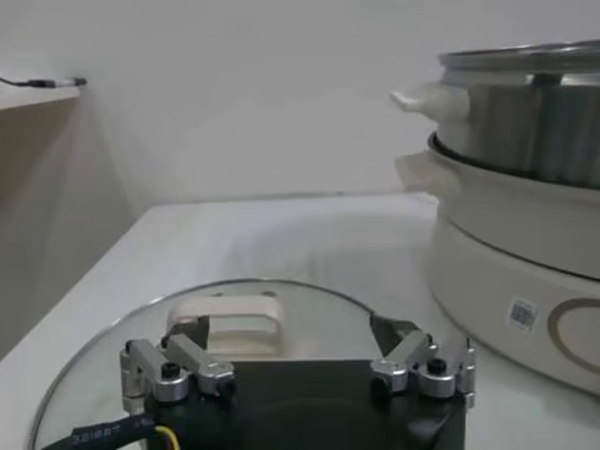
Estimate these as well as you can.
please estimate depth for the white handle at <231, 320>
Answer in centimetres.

30.8 cm

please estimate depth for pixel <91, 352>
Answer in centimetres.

34.3 cm

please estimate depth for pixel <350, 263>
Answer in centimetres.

47.9 cm

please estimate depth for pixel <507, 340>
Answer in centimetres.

30.9 cm

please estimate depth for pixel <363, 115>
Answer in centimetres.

65.6 cm

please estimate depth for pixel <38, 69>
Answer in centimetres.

64.8 cm

